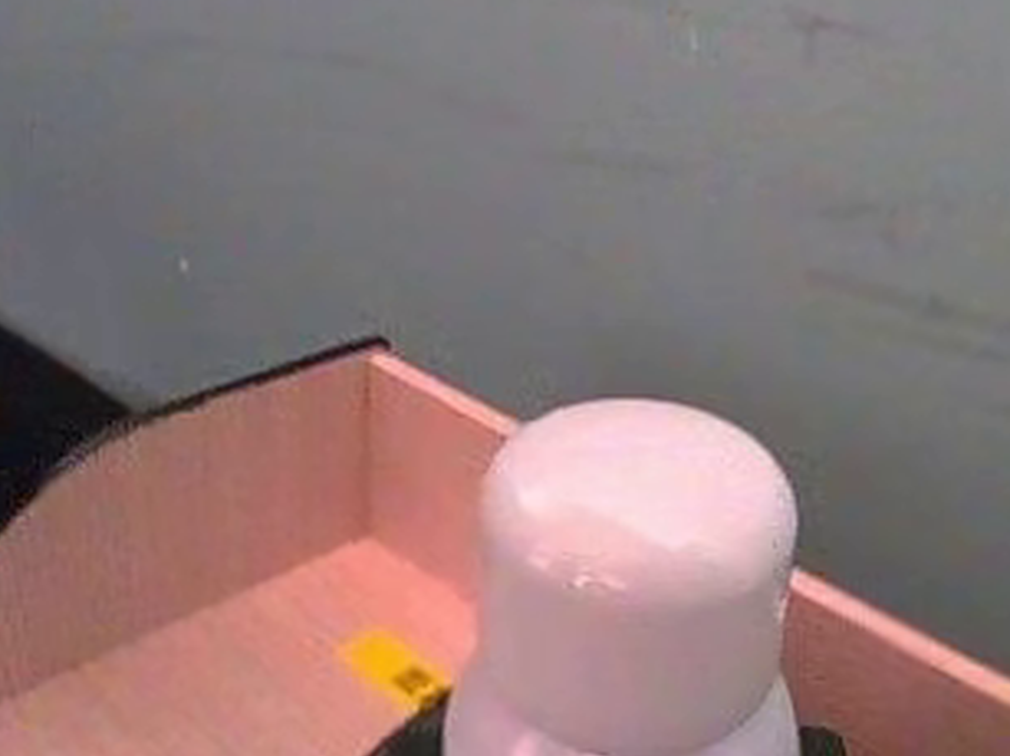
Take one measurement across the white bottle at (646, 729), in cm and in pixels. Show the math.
Real size ≈ 3.8 cm
Edges: (445, 732), (793, 727)
Apparent size = sqrt((793 - 445)^2 + (732 - 727)^2) = 348 px
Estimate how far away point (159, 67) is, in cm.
48.9
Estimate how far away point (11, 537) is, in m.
0.27
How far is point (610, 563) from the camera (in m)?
0.12
